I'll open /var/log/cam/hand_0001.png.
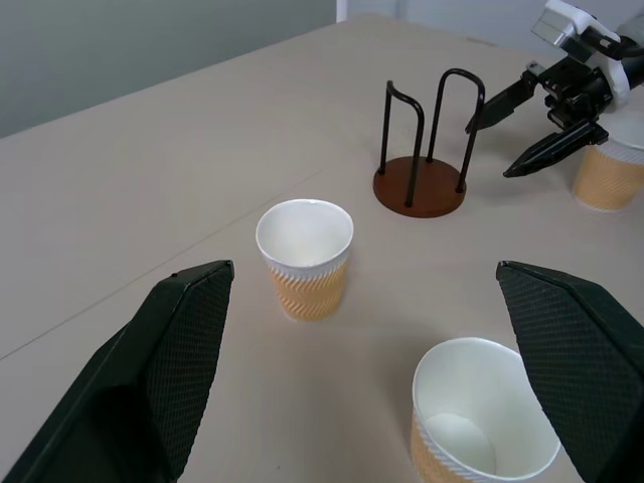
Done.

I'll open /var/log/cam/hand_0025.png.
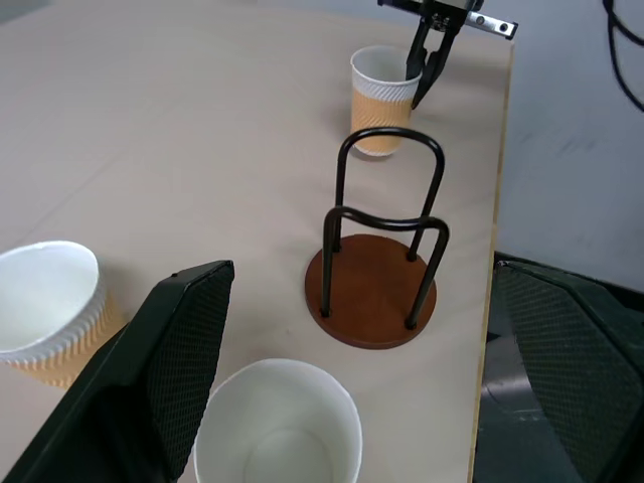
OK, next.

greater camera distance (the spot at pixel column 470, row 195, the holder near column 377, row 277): the spot at pixel column 470, row 195
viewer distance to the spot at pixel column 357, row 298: 31.0 cm
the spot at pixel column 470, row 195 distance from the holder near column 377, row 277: 14.7 cm
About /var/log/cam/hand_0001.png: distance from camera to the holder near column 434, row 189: 43.7 cm
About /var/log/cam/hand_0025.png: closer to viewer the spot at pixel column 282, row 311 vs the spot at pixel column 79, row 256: the spot at pixel column 79, row 256
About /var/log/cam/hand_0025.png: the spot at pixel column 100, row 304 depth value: 22.3 cm
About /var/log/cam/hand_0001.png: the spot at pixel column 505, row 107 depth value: 41.5 cm
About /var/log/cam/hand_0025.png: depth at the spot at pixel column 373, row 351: 29.1 cm
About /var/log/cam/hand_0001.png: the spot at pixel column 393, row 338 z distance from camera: 32.5 cm
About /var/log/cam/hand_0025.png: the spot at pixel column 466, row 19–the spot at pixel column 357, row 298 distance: 27.0 cm
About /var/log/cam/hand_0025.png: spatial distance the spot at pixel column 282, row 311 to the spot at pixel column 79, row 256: 14.4 cm
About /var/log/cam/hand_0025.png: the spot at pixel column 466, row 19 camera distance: 35.6 cm
